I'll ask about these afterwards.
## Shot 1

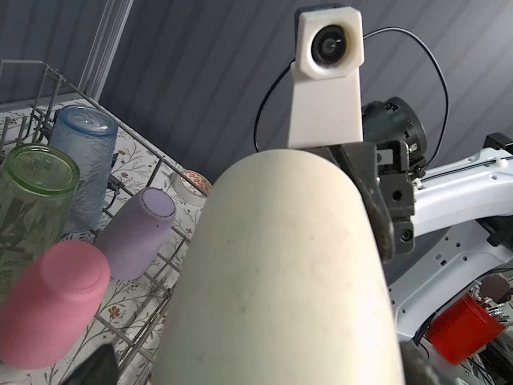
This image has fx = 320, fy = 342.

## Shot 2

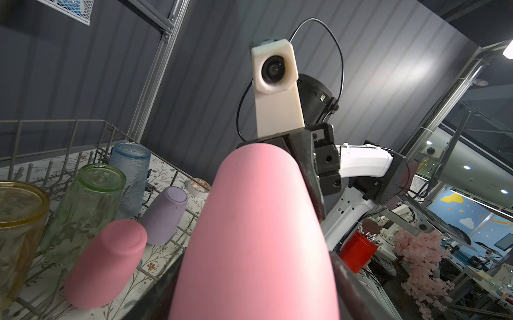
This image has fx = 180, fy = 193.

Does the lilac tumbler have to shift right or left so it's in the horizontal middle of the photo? right
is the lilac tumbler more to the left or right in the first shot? left
